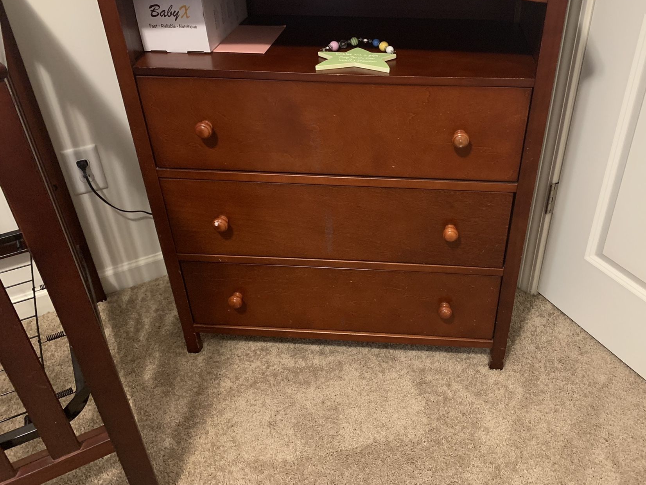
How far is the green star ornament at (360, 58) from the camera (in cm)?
94.7
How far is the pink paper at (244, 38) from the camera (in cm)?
106.7
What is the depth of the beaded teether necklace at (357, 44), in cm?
102.7
